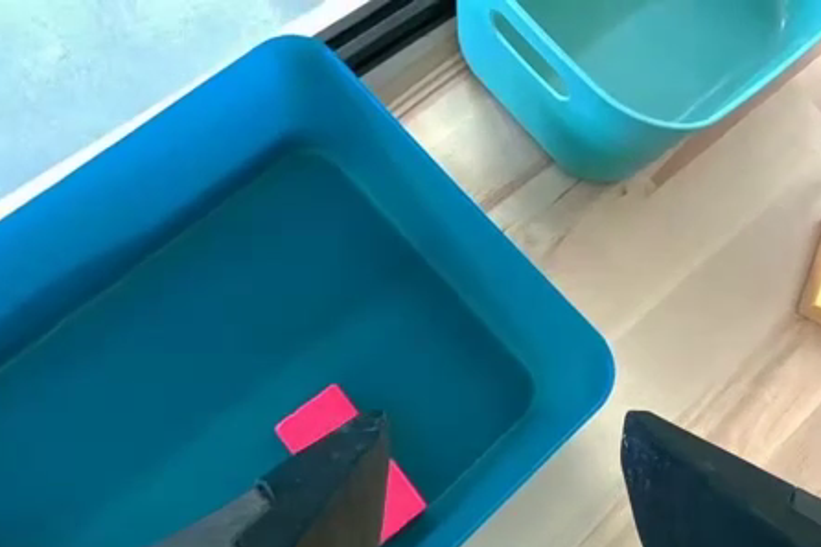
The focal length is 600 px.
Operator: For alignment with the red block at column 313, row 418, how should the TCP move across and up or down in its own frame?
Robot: left: 69 mm and down: 54 mm
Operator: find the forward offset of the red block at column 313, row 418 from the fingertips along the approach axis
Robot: 112 mm
